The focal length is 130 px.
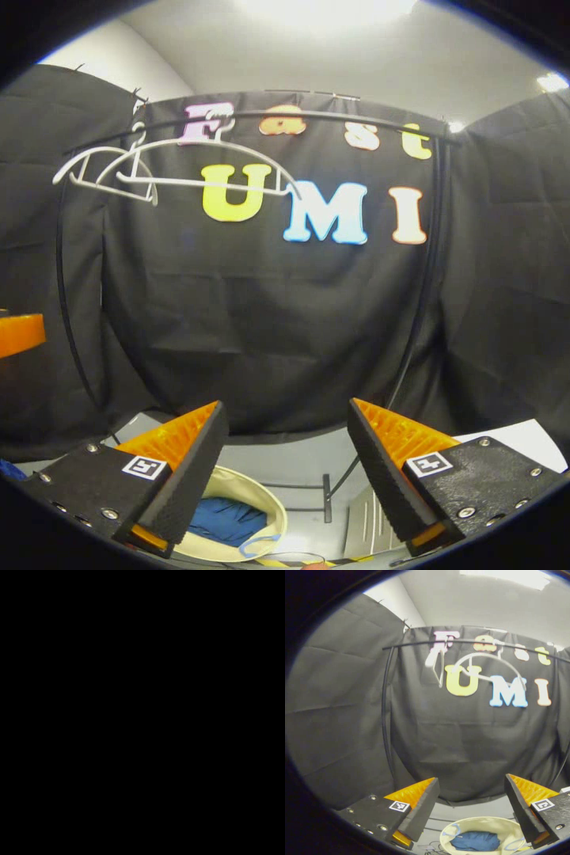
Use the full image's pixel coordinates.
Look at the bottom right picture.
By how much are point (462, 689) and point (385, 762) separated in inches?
35.86

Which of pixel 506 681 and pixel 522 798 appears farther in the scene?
pixel 506 681

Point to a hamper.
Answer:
(482, 826)

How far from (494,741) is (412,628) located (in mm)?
1429

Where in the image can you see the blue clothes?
[475,841]

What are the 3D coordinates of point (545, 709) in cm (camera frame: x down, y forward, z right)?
(-3.9, 72.9, 99.4)

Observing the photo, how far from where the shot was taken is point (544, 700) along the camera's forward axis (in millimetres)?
730

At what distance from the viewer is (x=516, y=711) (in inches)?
31.87

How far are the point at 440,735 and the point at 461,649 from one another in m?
0.814

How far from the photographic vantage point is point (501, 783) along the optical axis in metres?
0.779

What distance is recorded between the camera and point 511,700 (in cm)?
83.3

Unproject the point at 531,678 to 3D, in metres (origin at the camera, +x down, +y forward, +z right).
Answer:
(-0.345, 0.761, 0.842)

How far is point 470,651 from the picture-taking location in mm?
903

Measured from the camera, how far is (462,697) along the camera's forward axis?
910 mm

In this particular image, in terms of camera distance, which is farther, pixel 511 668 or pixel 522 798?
pixel 511 668

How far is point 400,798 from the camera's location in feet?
0.337

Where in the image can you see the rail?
(483,643)

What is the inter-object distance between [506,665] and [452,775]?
1.122 m

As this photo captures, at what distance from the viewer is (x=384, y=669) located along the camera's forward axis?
3.230ft
